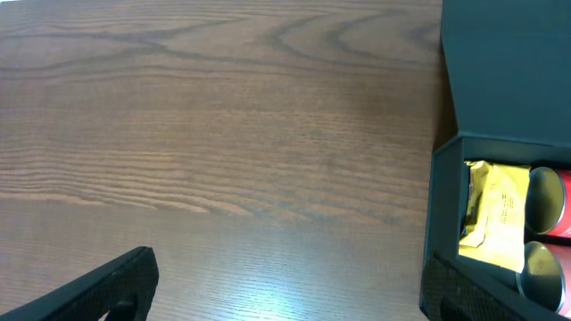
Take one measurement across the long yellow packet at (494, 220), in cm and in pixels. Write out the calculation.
Real span ~ 10.4 cm
Opposite edges: (491, 263), (499, 164)
Span in pixels = sqrt((499 - 491)**2 + (263 - 164)**2) = 99 px
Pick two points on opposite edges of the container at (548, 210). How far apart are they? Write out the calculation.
Real span ~ 6.4 cm
Opposite edges: (548, 168), (548, 234)
Span in pixels = 234 - 168 = 66 px
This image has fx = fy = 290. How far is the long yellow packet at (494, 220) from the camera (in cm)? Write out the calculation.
Distance = focal length * real span / span in pixels = 290 * 10.4 / 99 = 30.5 cm
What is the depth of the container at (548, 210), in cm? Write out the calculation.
Distance = focal length * real span / span in pixels = 290 * 6.4 / 66 = 28.1 cm
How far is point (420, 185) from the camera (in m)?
0.347
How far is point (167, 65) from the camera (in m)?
0.439
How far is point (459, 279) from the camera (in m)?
0.075
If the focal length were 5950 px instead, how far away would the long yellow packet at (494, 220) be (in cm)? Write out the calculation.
Distance = focal length * real span / span in pixels = 5950 * 10.4 / 99 = 625.1 cm
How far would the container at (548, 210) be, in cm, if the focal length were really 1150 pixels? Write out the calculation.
Distance = focal length * real span / span in pixels = 1150 * 6.4 / 66 = 111.5 cm
